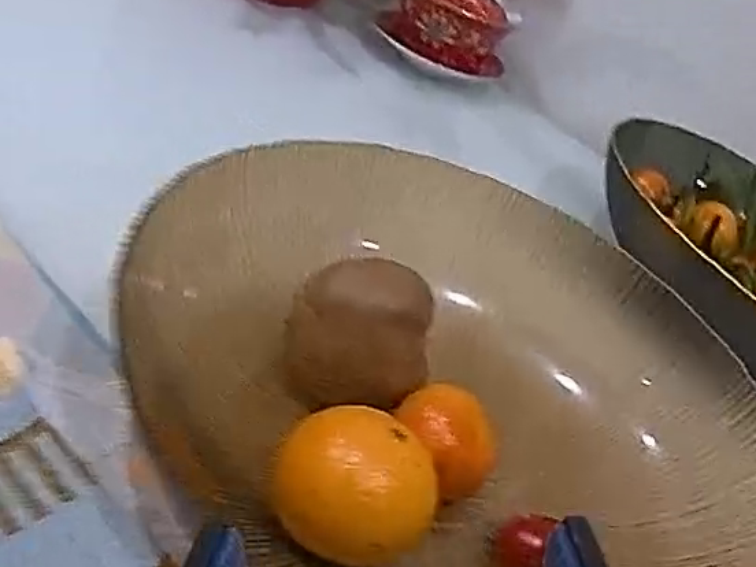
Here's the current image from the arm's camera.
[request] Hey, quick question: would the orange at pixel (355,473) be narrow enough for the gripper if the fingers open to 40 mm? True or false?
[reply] False.
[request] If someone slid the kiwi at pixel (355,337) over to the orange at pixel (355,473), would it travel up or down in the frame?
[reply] Down.
